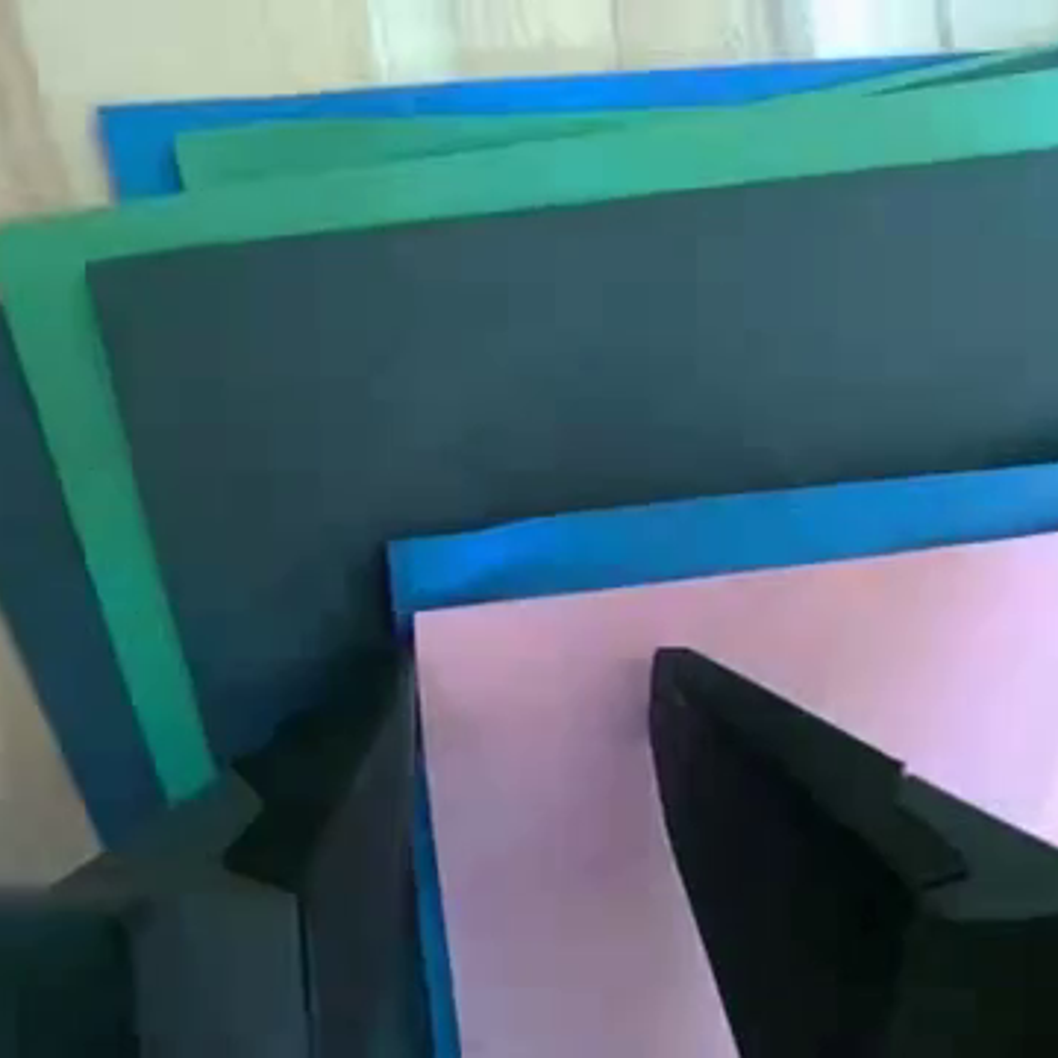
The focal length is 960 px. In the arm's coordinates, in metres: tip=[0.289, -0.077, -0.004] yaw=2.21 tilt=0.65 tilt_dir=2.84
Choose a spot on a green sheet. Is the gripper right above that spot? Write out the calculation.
Green sheet: pixel (45, 298)
Going straight down, the gripper lands at: (515, 684)
Offset right in the picture ≈ -0.052 m
Offset up in the picture ≈ 0.040 m
Picture right, in the arm's axes = (cos(yaw), sin(yaw)) = (cos(2.21), sin(2.21)) = (-0.597, 0.803)
Picture up, in the arm's axes = (-sin(yaw), cos(yaw)) = (-0.803, -0.597)
Move = offset right * picture right + offset up * picture up = -0.052 * (-0.597, 0.803) + 0.040 * (-0.803, -0.597) = (-0.001, -0.066) m
New position = tip + move = (0.289, -0.077) + (-0.001, -0.066) = (0.288, -0.143) m
Distance to move = sqrt((-0.001)^2 + (-0.066)^2) = 0.066 m
Lined up (within 0.02 m)? 0.066 >= 0.02, so no
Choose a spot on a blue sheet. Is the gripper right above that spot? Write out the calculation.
Blue sheet: pixel (139, 127)
Going straight down, the gripper lands at: (515, 684)
Offset right in the picture ≈ -0.044 m
Offset up in the picture ≈ 0.059 m
Picture right, in the arm's axes = (cos(yaw), sin(yaw)) = (cos(2.21), sin(2.21)) = (-0.597, 0.803)
Picture up, in the arm's axes = (-sin(yaw), cos(yaw)) = (-0.803, -0.597)
Move = offset right * picture right + offset up * picture up = -0.044 * (-0.597, 0.803) + 0.059 * (-0.803, -0.597) = (-0.021, -0.071) m
New position = tip + move = (0.289, -0.077) + (-0.021, -0.071) = (0.268, -0.148) m
Distance to move = sqrt((-0.021)^2 + (-0.071)^2) = 0.074 m
Lined up (within 0.02 m)? 0.074 >= 0.02, so no
